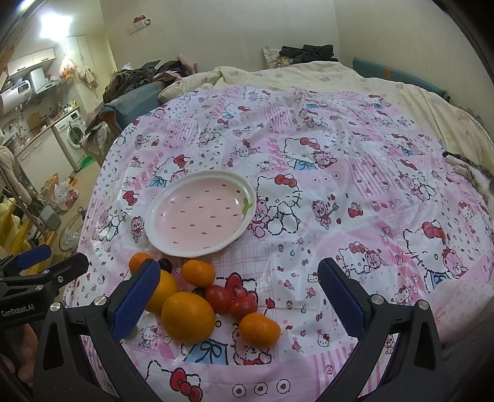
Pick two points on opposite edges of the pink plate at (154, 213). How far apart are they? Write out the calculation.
Actual size ≈ 19.5 cm
Edge pixels: (152, 245), (248, 182)
Size in the image = √((248 − 152)² + (245 − 182)²) = 115 px
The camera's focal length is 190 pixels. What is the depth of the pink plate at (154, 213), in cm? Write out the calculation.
Distance = focal length × actual size / size in the image = 190 × 19.5 / 115 = 32.2 cm
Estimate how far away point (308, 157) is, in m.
0.392
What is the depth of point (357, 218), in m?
0.269
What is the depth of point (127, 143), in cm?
49.8
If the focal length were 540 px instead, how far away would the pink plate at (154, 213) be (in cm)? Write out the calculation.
Distance = focal length × actual size / size in the image = 540 × 19.5 / 115 = 91.6 cm
